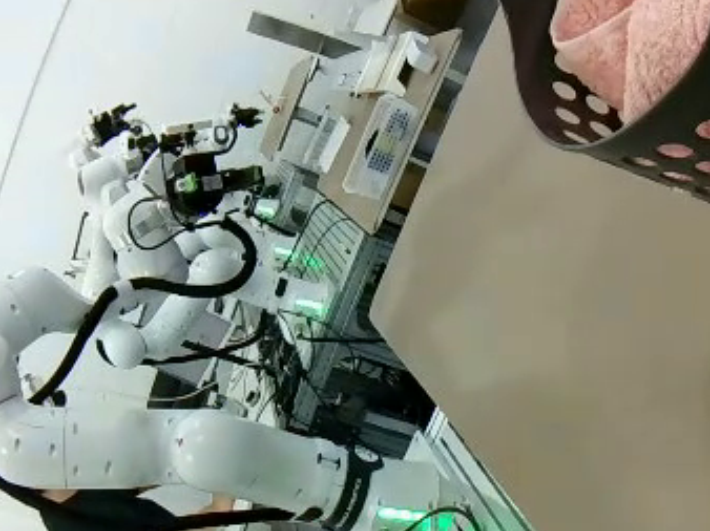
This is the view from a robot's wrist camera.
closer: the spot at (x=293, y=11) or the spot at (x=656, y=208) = spot at (x=656, y=208)
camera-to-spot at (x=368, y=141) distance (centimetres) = 208
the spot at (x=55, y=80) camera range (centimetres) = 390
